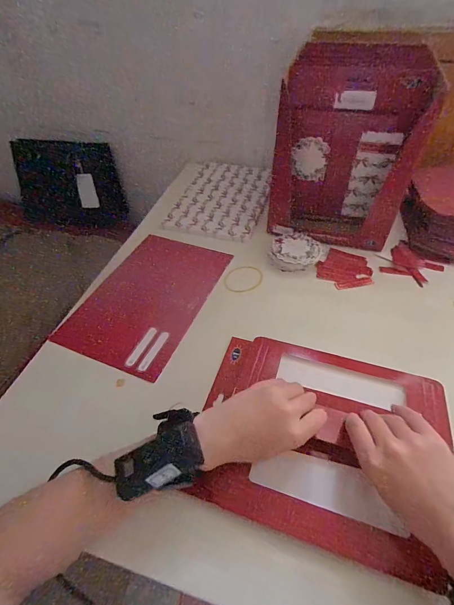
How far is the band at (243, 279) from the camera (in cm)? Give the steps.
Endpoints: (224, 280), (262, 280)
Real span ~ 6.1 cm
Apparent span = 262 - 224 = 38 px
Focal length ~ 320 px
Distance from the camera = focal length * real span / apparent span = 320 * 6.1 / 38 = 51.4 cm
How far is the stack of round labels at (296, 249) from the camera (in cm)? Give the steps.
Endpoints: (268, 252), (323, 252)
Real span ~ 9.2 cm
Apparent span = 323 - 268 = 55 px
Distance from the camera = focal length * real span / apparent span = 320 * 9.2 / 55 = 53.5 cm
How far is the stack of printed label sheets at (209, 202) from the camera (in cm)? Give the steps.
Endpoints: (178, 195), (264, 210)
Real span ~ 17.7 cm
Apparent span = sqrt((264 - 178)**2 + (210 - 195)**2) = 87 px
Distance from the camera = focal length * real span / apparent span = 320 * 17.7 / 87 = 65.1 cm
